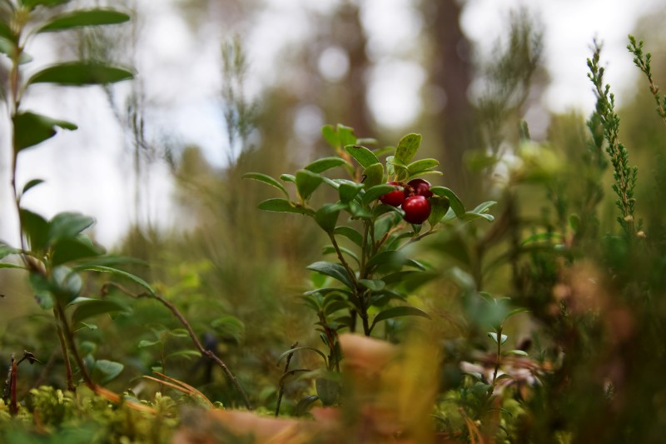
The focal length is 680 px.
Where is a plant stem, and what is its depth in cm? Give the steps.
Location: (64, 351)
Edge pixels: (54, 307), (72, 391)
Size in pixels = √((72 − 54)² + (391 − 307)²) = 86 px
Physical size ≈ 2.5 cm
Depth = focal length × physical size / size in pixels = 680 × 2.5 / 86 = 19.8 cm
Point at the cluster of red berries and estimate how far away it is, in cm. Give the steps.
Location: (410, 200)
Edge pixels: (389, 183), (429, 208)
Size in pixels = √((429 − 389)² + (208 − 183)²) = 47 px
Physical size ≈ 1.4 cm
Depth = focal length × physical size / size in pixels = 680 × 1.4 / 47 = 20.3 cm
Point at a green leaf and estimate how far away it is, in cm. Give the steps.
Location: (81, 74)
Edge pixels: (30, 77), (132, 73)
Size in pixels = √((132 − 30)² + (77 − 73)²) = 102 px
Physical size ≈ 2.6 cm
Depth = focal length × physical size / size in pixels = 680 × 2.6 / 102 = 17.3 cm
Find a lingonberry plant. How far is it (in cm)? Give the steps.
Location: (367, 232)
Edge pixels: (327, 402), (382, 150)
Size in pixels = √((382 − 327)² + (402 − 150)²) = 258 px
Physical size ≈ 7.7 cm
Depth = focal length × physical size / size in pixels = 680 × 7.7 / 258 = 20.3 cm
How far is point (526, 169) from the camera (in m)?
0.153
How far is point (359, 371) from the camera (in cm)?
16.4
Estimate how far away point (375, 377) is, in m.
0.164
